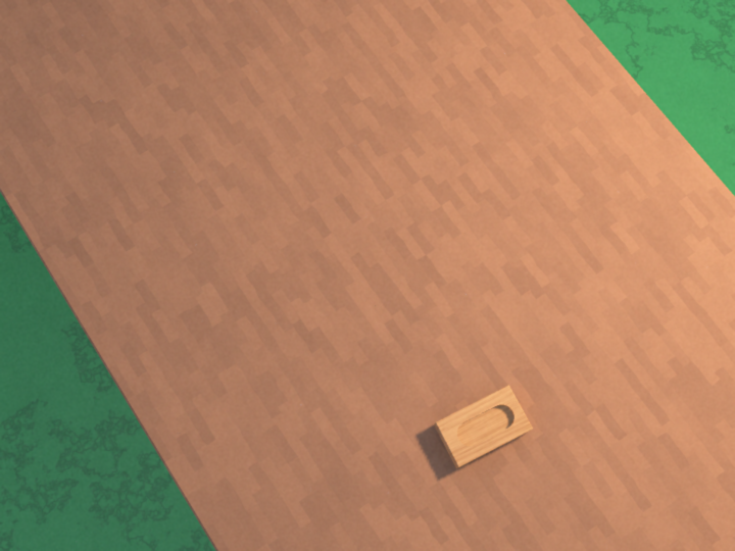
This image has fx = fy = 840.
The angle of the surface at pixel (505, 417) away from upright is 90 deg.
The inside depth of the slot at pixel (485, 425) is 6 millimeters.
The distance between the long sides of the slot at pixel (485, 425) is 21 millimeters.
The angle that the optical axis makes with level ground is 74 deg.
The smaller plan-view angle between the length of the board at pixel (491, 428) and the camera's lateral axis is 27 deg.
